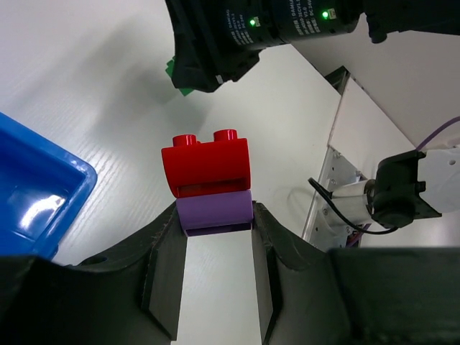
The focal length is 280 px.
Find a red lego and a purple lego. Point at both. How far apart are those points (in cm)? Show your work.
Red lego: pixel (206, 168), depth ≈ 12.4 cm
Purple lego: pixel (226, 212), depth ≈ 13.0 cm
Offset in the image plane ≈ 2.2 cm
Depth offset = 13.0 - 12.4 = 0.6 cm
Distance = √(offset in the image plane² + depth offset²) = √(2.2² + 0.6²) = 2.3 cm
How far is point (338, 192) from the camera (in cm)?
45.3
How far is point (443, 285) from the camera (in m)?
0.031
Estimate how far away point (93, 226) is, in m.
0.287
